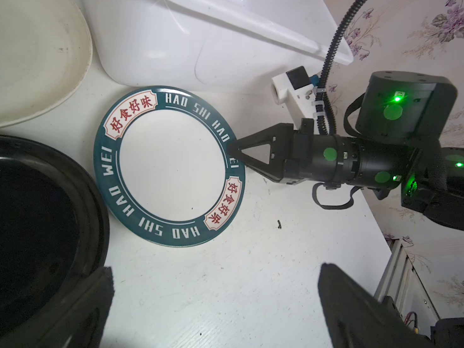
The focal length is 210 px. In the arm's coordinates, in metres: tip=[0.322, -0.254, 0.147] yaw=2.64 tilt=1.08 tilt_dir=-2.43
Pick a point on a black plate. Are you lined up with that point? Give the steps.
Black plate: at (0, 231)
Where the gripper would land if it went straight down: (132, 281)
Gap right in the image ~ -0.100 m
Gap up in the image ~ 0.029 m
Image right, in the arm's axes = (cos(yaw), sin(yaw)) = (cos(2.64), sin(2.64)) = (-0.877, 0.481)
Image up, in the arm's axes = (-sin(yaw), cos(yaw)) = (-0.481, -0.877)
Move = gap right * image right + gap up * image up = -0.100 * (-0.877, 0.481) + 0.029 * (-0.481, -0.877) = (0.074, -0.074) m
New position = tip + move = (0.322, -0.254) + (0.074, -0.074) = (0.396, -0.328) m
Length of the move = sqrt(0.074**2 + (-0.074)**2) = 0.105 m
Lined up (within 0.02 m)? 0.105 >= 0.02, so no
